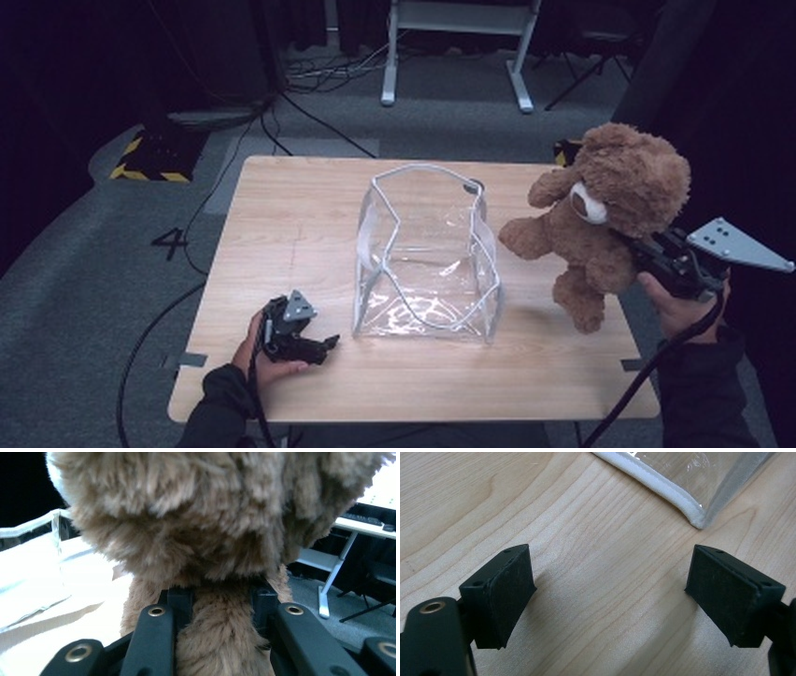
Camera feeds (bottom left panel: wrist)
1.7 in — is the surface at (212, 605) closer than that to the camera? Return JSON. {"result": false}
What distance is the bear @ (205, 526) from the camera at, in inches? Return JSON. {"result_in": 2.4}
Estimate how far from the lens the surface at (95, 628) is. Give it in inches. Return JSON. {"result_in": 15.6}
